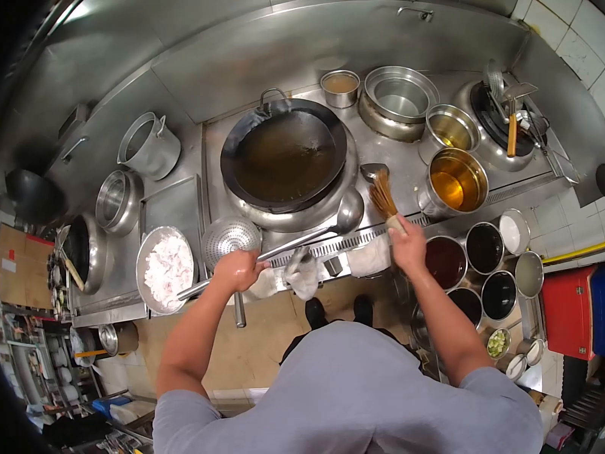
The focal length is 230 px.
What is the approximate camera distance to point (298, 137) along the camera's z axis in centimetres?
80.7

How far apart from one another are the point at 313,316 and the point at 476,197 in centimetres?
122.1

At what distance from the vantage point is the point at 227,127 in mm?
1134

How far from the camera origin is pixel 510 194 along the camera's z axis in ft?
2.463

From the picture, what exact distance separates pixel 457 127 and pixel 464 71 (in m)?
0.531

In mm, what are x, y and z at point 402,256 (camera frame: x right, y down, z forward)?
(243, 73, 527)

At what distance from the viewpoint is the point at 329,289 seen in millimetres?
1487

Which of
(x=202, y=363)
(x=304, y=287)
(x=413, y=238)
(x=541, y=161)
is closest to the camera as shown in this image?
(x=202, y=363)

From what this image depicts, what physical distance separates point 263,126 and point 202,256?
54.7 centimetres

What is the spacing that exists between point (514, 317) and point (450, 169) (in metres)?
0.667

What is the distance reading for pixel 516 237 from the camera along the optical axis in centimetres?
61.2

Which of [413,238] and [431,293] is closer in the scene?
[431,293]

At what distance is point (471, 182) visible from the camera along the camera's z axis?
2.144 ft

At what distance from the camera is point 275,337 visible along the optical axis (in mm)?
1492

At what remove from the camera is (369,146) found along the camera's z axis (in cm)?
93.7

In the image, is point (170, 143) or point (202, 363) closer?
point (202, 363)

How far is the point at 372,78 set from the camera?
2.805 ft

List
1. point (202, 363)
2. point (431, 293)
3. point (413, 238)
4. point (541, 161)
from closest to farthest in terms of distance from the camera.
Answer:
point (202, 363) < point (431, 293) < point (413, 238) < point (541, 161)

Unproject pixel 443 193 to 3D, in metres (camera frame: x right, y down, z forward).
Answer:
(0.533, -0.131, 0.767)

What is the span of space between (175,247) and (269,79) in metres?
0.897

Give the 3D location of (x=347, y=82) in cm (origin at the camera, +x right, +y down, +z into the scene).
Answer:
(19.1, -67.2, 91.9)

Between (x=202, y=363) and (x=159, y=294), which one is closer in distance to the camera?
(x=202, y=363)

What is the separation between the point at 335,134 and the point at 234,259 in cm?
52.8
